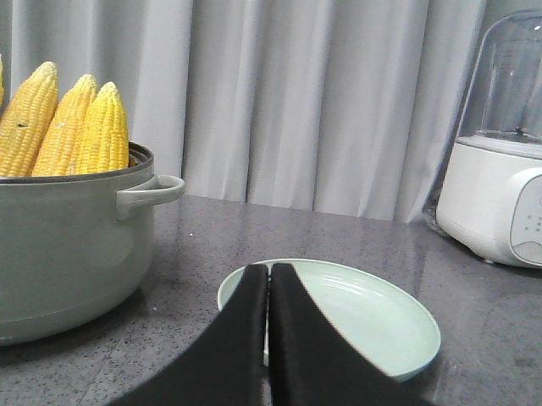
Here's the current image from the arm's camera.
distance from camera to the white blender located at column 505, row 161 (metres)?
0.598
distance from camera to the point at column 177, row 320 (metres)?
0.382
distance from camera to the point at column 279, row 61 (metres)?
0.749
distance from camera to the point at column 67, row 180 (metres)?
0.293
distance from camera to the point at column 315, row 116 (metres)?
0.767
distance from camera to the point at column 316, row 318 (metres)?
0.088
